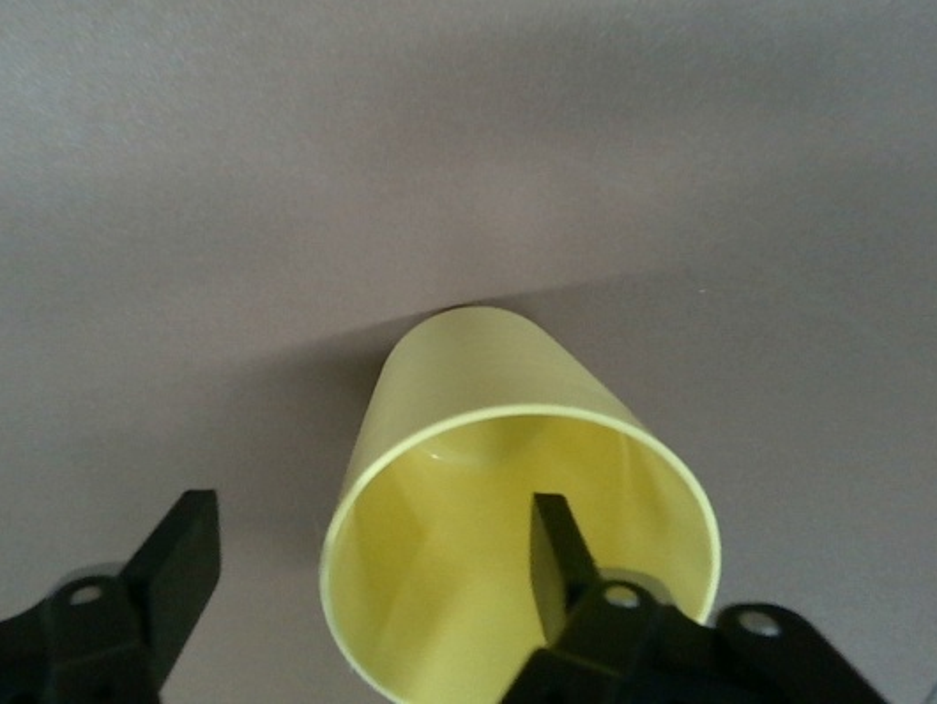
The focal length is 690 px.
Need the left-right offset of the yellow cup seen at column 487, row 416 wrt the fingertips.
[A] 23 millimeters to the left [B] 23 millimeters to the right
B
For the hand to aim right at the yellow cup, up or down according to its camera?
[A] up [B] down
A
